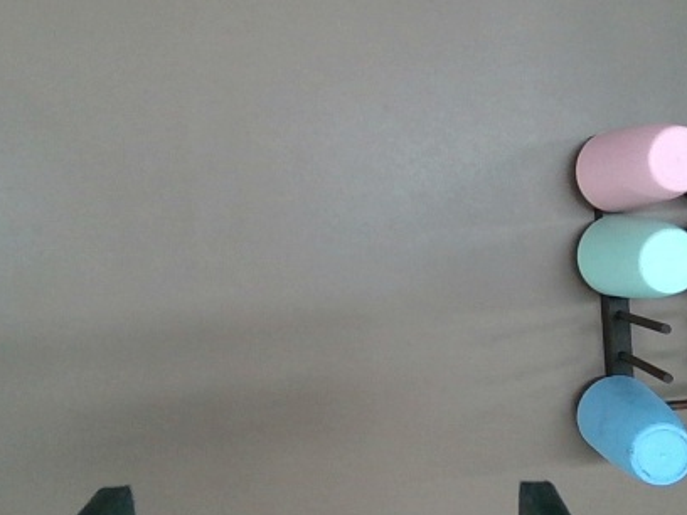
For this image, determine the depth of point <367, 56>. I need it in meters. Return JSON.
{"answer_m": 0.616}
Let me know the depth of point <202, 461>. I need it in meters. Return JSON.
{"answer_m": 0.642}
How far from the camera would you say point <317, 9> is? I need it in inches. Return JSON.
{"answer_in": 24.2}
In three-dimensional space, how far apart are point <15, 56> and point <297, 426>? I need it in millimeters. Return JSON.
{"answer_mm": 446}
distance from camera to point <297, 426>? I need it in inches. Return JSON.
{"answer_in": 25.1}
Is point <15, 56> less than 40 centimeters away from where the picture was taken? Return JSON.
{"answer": false}
